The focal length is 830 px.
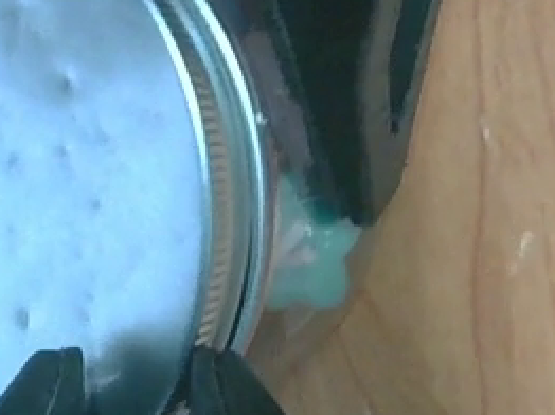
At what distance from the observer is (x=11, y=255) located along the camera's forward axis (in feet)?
0.337

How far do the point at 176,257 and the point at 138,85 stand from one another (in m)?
0.020

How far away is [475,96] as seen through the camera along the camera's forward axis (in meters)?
0.146

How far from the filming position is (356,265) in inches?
6.07

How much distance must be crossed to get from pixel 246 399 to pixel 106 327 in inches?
0.95

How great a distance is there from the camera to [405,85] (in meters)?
0.127

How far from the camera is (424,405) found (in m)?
0.153

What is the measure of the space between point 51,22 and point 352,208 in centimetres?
5.4

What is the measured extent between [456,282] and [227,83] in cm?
6.9

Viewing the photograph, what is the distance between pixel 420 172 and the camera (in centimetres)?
15.0

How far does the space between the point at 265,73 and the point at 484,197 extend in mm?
57

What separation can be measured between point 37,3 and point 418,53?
58mm

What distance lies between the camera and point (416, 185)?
0.151m

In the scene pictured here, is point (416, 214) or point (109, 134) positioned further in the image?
point (416, 214)

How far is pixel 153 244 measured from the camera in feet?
0.313

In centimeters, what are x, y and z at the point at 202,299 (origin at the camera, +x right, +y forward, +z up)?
(-0.9, 9.4, -1.0)

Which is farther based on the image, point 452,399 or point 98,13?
point 452,399

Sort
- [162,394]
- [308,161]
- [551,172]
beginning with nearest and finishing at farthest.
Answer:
1. [162,394]
2. [308,161]
3. [551,172]

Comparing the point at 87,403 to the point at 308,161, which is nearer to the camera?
the point at 87,403

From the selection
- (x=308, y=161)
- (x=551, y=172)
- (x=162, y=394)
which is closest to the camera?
(x=162, y=394)

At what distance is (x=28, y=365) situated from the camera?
8.6 cm

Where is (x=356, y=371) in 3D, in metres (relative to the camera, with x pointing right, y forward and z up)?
(0.013, 0.157, -0.029)

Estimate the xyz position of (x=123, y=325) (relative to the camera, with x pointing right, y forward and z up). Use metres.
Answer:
(-0.018, 0.097, -0.014)
